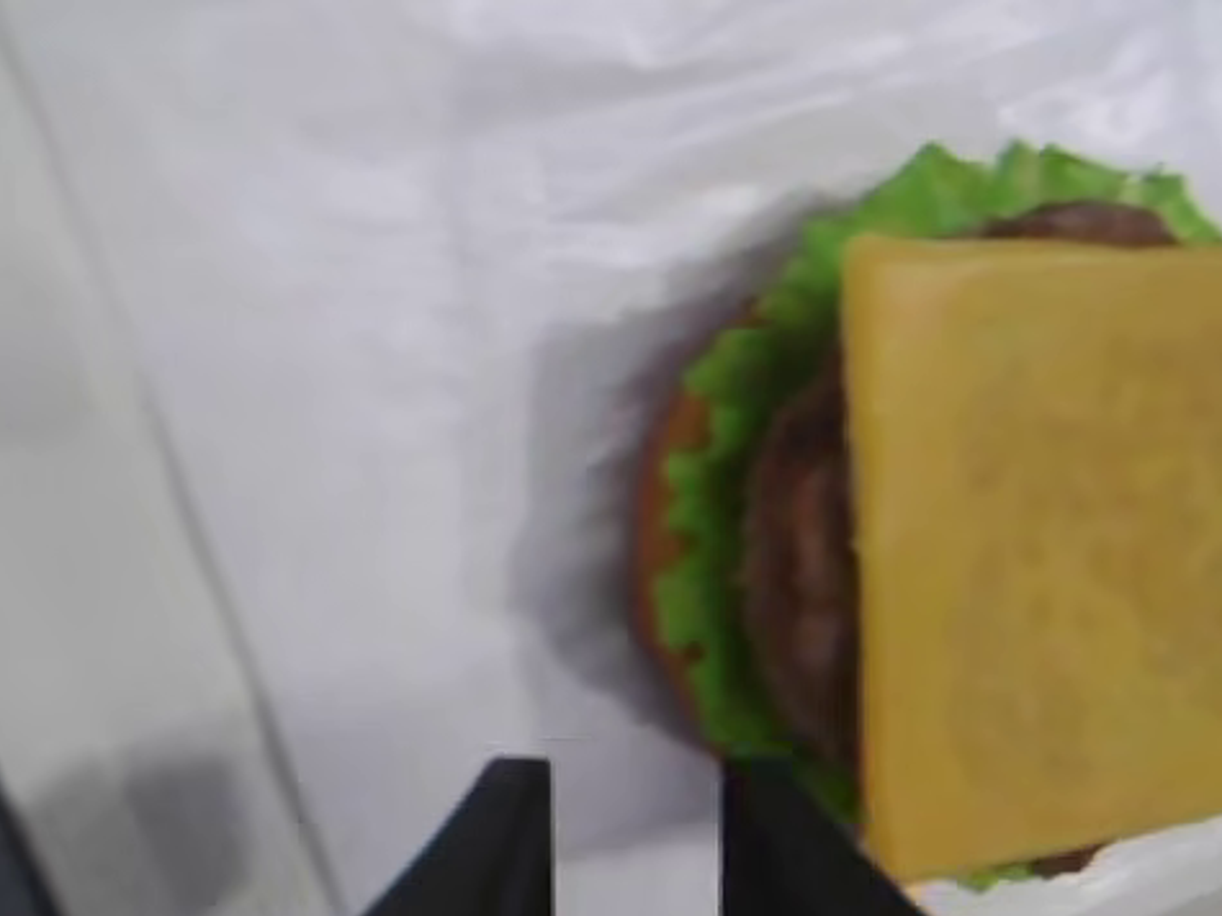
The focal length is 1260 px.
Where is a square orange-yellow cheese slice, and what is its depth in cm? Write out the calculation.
Location: (1117, 448)
Endpoints: (1116, 250), (1116, 837)
Size in the image = 837 - 250 = 587 px
Physical size ≈ 8.0 cm
Depth = focal length * physical size / size in the image = 1260 * 8.0 / 587 = 17.2 cm
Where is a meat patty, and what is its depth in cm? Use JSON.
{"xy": [796, 526], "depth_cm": 15.9}
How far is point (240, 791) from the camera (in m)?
0.186
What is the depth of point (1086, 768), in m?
0.173
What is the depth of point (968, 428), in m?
0.156
